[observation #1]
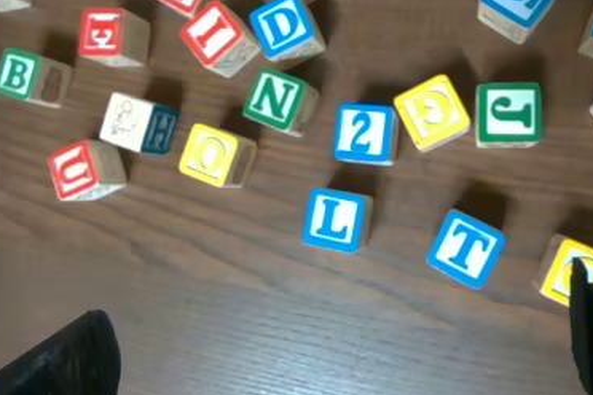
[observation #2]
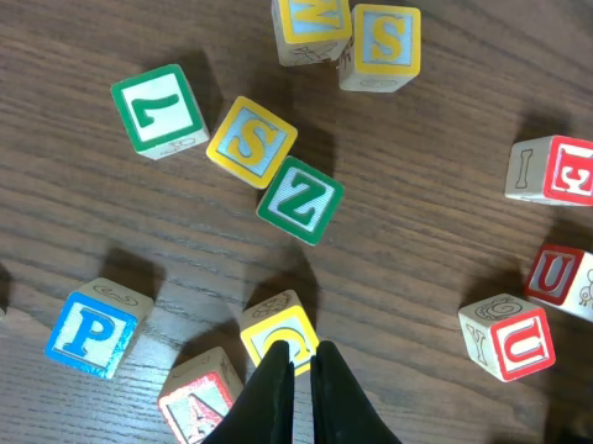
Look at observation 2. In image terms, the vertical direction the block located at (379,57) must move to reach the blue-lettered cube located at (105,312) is down.
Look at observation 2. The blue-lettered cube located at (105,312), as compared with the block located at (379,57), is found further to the left in the image.
